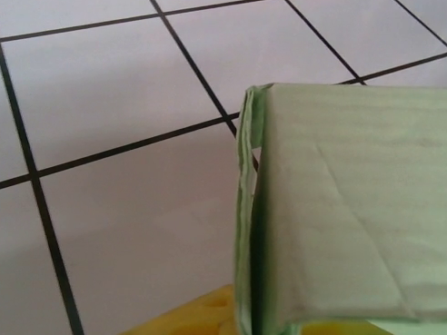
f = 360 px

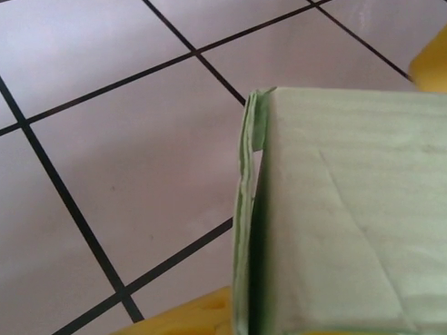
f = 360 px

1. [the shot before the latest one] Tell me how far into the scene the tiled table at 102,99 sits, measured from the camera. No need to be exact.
From the lens, the tiled table at 102,99 is about 20 cm away.
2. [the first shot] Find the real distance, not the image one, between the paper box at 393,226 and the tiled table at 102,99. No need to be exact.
The vector from the paper box at 393,226 to the tiled table at 102,99 has a length of 18 cm.
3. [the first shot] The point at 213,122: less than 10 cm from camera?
No
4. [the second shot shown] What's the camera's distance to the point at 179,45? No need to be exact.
The distance between the lens and the point at 179,45 is 22 cm.
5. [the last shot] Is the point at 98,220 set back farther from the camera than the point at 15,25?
No
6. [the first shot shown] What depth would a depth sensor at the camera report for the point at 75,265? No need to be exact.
The point at 75,265 appears at a camera distance of 15 cm.
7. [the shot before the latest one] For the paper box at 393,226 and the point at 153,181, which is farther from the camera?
Of the paper box at 393,226 and the point at 153,181, the more distant from the viewpoint is the point at 153,181.
